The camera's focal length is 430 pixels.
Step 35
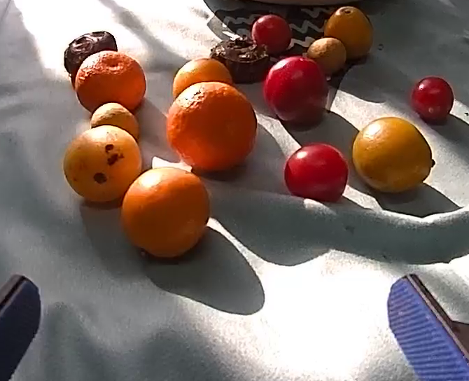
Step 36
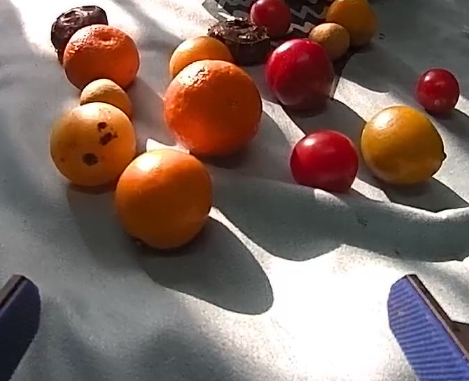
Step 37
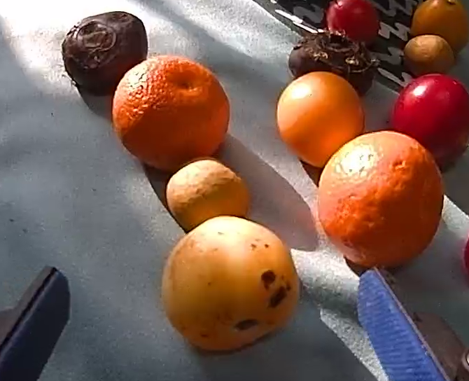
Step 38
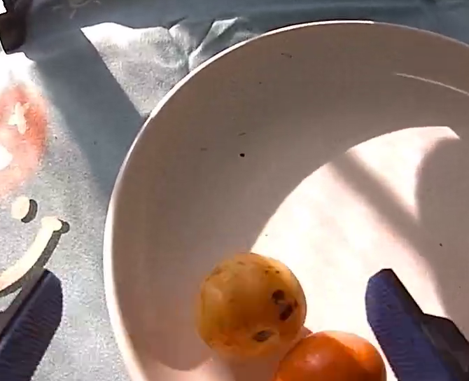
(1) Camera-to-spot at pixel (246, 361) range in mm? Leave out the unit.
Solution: 153
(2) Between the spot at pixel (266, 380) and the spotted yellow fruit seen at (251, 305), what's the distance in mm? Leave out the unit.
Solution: 36
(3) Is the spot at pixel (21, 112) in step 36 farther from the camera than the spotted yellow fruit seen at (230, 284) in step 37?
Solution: yes
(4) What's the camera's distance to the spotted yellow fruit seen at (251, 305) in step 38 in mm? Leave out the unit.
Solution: 136
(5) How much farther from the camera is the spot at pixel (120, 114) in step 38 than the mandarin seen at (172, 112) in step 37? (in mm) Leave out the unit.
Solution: 86
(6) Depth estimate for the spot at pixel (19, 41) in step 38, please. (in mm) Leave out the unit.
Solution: 276
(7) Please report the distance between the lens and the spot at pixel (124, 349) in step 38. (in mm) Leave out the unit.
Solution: 131
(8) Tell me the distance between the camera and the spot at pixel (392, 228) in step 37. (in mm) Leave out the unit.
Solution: 125
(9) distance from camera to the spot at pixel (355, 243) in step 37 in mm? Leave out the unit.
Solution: 130
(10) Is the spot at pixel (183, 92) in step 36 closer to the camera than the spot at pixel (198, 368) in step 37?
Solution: no
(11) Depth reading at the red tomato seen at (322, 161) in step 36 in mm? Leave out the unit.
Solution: 185
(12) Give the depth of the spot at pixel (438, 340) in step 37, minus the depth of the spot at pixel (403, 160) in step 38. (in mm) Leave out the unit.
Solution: -130
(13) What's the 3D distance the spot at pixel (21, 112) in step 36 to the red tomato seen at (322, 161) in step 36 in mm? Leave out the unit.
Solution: 168
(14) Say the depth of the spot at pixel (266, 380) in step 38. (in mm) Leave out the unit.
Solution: 149
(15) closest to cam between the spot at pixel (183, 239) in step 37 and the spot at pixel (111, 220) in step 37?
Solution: spot at pixel (183, 239) in step 37
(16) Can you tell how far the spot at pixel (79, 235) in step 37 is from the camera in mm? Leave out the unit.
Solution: 144
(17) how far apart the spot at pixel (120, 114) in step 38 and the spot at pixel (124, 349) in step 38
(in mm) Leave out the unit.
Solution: 140
